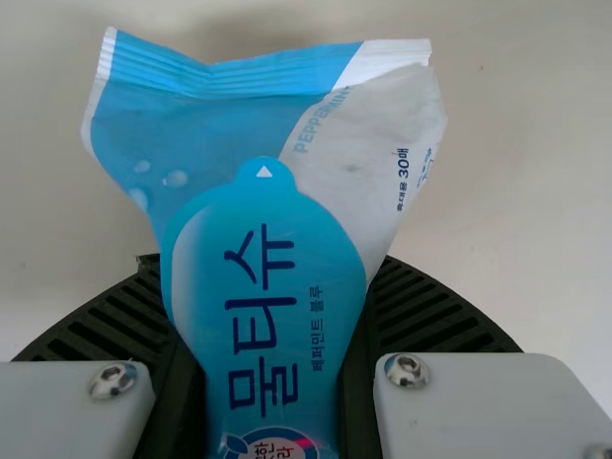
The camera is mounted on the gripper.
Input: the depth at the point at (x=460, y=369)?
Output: 67 millimeters
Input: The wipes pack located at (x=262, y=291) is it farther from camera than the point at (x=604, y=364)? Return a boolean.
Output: False
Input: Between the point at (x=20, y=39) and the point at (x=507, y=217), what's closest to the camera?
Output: The point at (x=20, y=39)
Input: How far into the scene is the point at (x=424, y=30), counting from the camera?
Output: 150 millimeters
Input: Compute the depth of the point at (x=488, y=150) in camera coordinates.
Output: 162 millimeters
